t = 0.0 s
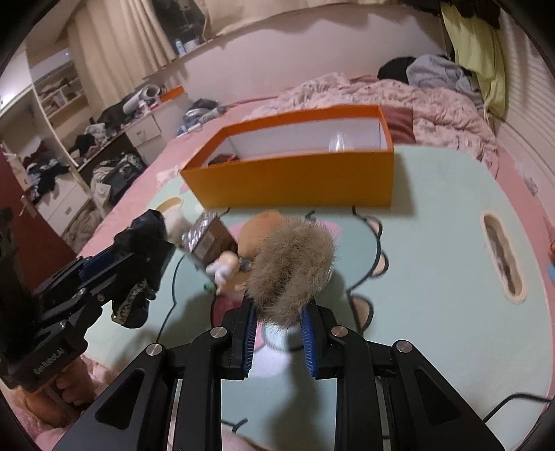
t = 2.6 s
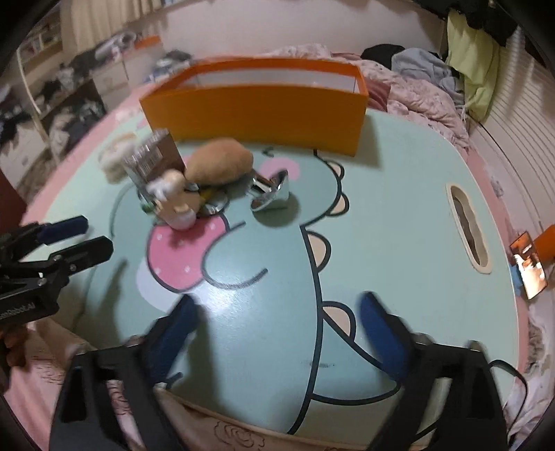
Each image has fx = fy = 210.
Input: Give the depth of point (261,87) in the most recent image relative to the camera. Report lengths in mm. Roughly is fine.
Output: The camera is 145 mm from point (261,87) in the most recent image.
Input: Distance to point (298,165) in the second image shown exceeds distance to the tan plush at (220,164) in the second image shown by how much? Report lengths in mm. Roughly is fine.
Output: 36 mm more distance.
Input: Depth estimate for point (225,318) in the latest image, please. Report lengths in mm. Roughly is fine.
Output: Roughly 115 mm.
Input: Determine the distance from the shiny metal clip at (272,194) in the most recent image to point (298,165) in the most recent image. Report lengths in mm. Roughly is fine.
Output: roughly 62 mm
